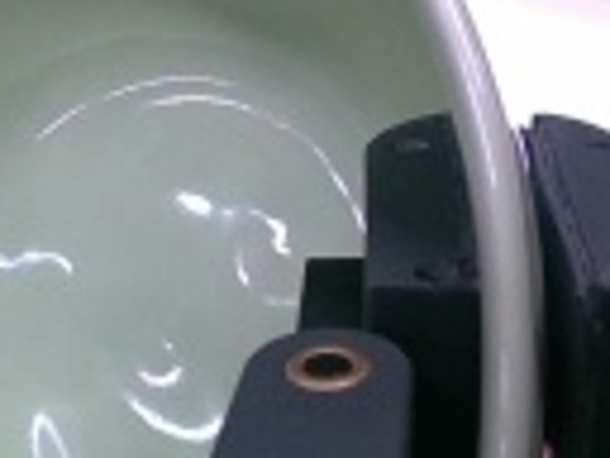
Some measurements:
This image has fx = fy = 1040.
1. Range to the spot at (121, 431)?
17.1 cm.
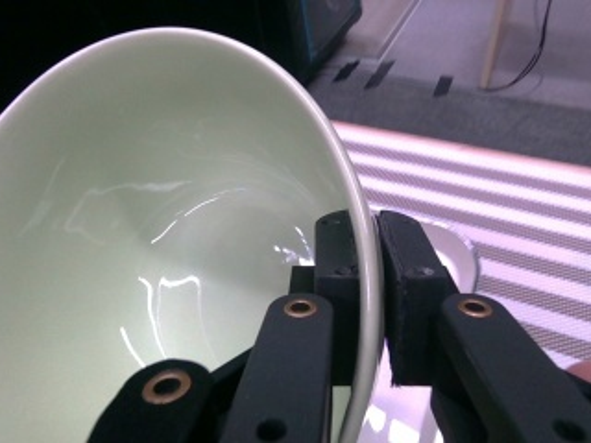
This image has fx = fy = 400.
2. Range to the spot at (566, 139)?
117.1 cm.
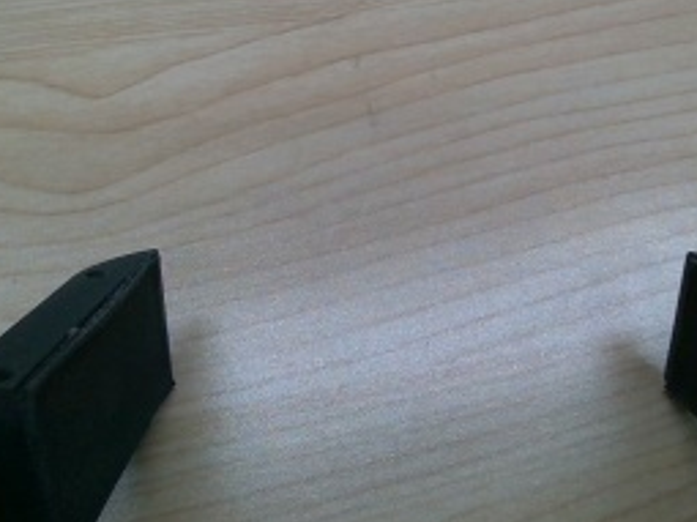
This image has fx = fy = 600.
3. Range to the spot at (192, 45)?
13.7 cm.
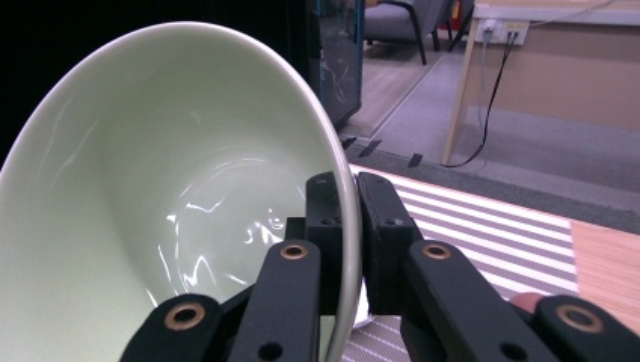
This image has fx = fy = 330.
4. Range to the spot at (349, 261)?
7.5 cm.
